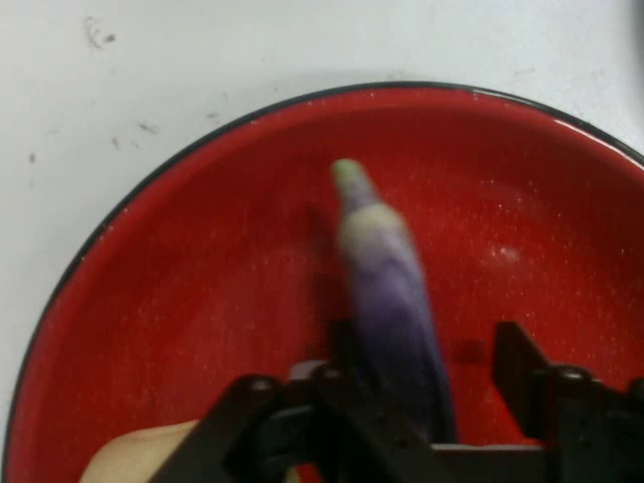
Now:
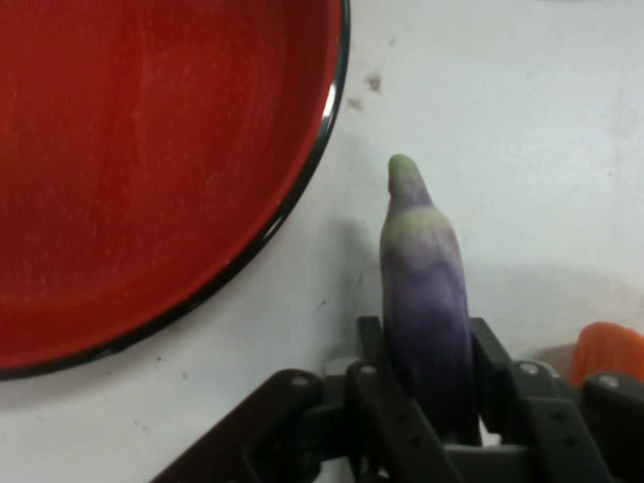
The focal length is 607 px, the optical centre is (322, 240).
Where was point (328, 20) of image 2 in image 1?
out of view
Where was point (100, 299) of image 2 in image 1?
out of view
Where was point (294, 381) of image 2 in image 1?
on the gripper
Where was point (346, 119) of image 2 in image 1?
out of view
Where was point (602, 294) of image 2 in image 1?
out of view
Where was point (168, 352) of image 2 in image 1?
out of view
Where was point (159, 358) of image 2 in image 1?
out of view
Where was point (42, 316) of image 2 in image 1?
out of view
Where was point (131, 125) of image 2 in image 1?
out of view
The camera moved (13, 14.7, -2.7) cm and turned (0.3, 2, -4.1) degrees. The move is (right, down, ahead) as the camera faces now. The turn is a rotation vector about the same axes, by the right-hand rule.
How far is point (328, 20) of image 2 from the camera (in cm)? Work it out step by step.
In image 1: out of view, so can't triangulate
Depth ≈ 21.2 cm
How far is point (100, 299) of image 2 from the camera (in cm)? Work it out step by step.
In image 1: out of view, so can't triangulate
Depth ≈ 22.1 cm
